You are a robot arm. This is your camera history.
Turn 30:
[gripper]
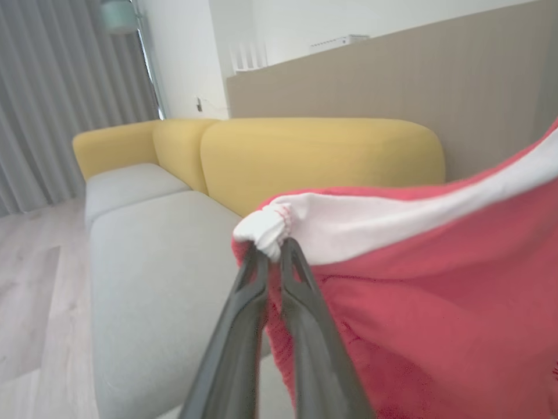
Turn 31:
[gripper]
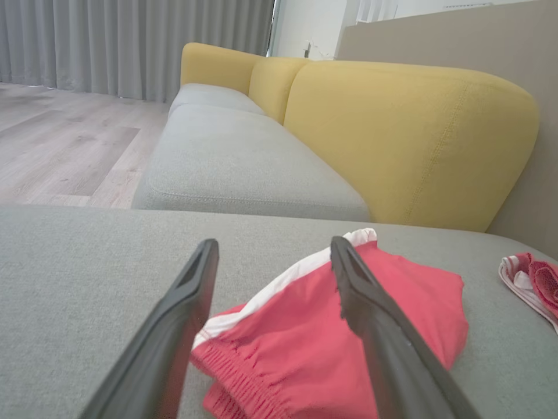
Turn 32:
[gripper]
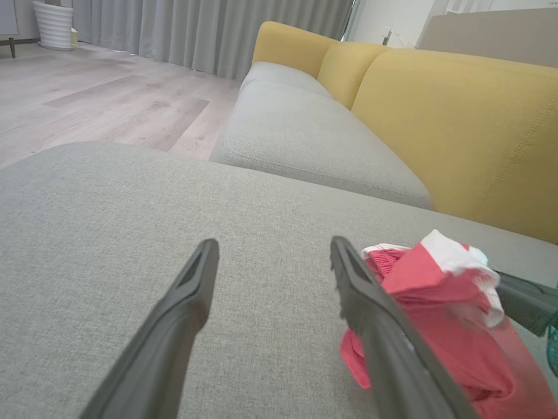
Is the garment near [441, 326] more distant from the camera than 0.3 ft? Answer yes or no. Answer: Yes
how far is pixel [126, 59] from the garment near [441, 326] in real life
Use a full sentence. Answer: The direct distance between the garment near [441, 326] and pixel [126, 59] works out to 12.0 ft.
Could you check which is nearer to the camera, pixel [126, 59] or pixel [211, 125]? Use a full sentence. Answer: In the depth comparison of pixel [126, 59] and pixel [211, 125], the closer one is pixel [211, 125].
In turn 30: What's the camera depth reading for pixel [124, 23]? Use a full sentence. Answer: The depth of pixel [124, 23] is 8.4 ft.
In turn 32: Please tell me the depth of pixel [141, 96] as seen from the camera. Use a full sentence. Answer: The camera depth at pixel [141, 96] is 6.5 ft.
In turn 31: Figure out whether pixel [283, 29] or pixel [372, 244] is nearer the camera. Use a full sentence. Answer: Of pixel [372, 244] and pixel [283, 29], the camera is closer to pixel [372, 244].
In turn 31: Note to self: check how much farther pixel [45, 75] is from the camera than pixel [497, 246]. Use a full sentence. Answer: The difference in camera distance, pixel [45, 75] minus pixel [497, 246], is 7.9 ft.
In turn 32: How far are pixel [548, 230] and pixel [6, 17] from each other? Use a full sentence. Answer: A straight line from pixel [548, 230] to pixel [6, 17] would be 10.2 ft long.
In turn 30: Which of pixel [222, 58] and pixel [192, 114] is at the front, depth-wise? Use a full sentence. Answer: Of pixel [192, 114] and pixel [222, 58], the one nearer the lens is pixel [222, 58].
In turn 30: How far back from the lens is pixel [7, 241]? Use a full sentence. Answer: Pixel [7, 241] has a depth from the camera of 6.9 ft.
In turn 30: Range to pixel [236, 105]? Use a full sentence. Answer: In camera coordinates, pixel [236, 105] has a depth of 5.6 ft.
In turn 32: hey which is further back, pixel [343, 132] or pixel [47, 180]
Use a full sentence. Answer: Between pixel [47, 180] and pixel [343, 132], the one that lies farther from the camera is pixel [343, 132].
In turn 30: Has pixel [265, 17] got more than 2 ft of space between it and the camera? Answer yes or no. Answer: Yes
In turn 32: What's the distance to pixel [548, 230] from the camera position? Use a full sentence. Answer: The range from the camera to pixel [548, 230] is 2.2 ft.
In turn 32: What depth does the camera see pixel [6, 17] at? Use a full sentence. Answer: Pixel [6, 17] sits 6.1 ft from the camera.
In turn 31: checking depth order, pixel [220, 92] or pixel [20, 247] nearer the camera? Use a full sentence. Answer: Between pixel [220, 92] and pixel [20, 247], the one closer to the camera is pixel [20, 247].
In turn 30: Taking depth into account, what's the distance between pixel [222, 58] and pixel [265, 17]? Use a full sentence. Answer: A straight line from pixel [222, 58] to pixel [265, 17] would be 1.1 ft long.
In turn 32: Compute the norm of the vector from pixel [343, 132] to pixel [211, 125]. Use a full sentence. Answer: The vector from pixel [343, 132] to pixel [211, 125] has a length of 3.8 ft.
